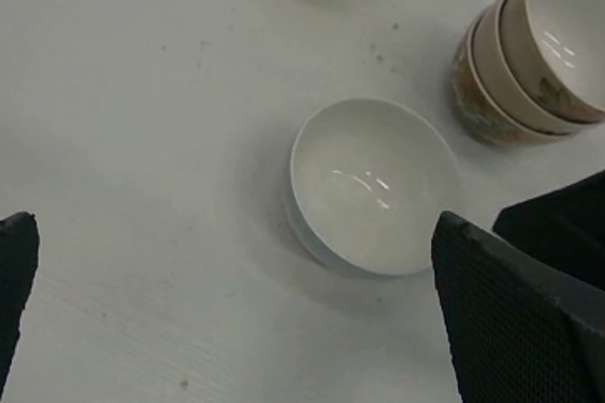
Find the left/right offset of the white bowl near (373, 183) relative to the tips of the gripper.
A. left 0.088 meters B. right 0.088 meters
B
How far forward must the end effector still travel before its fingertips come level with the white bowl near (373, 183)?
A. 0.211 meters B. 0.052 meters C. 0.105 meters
A
